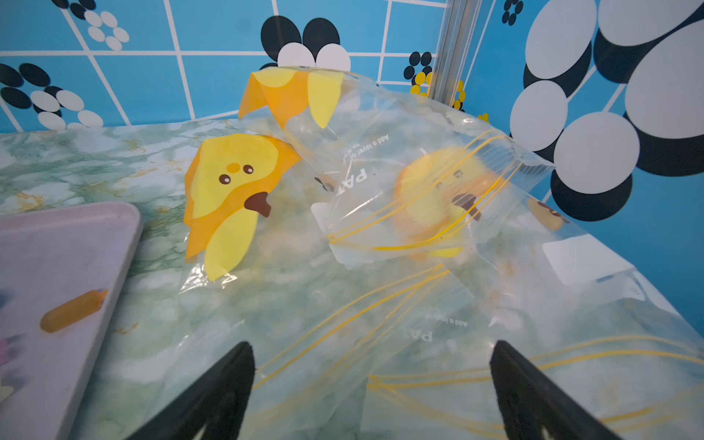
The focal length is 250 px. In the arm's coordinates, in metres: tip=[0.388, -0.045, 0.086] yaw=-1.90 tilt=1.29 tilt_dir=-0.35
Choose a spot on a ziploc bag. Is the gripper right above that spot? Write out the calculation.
Ziploc bag: at (629, 359)
Going straight down, the gripper lands at: (356, 403)
Offset right in the picture: about 0.194 m
Offset up in the picture: about 0.029 m
Picture right, in the arm's axes = (cos(yaw), sin(yaw)) = (cos(-1.90), sin(-1.90)) = (-0.323, -0.946)
Picture up, in the arm's axes = (-sin(yaw), cos(yaw)) = (0.946, -0.323)
Move = offset right * picture right + offset up * picture up = 0.194 * (-0.323, -0.946) + 0.029 * (0.946, -0.323) = (-0.035, -0.193) m
New position = tip + move = (0.388, -0.045) + (-0.035, -0.193) = (0.353, -0.238) m
Distance to move = sqrt((-0.035)^2 + (-0.193)^2) = 0.196 m
Lined up (within 0.02 m)? 0.196 >= 0.02, so no
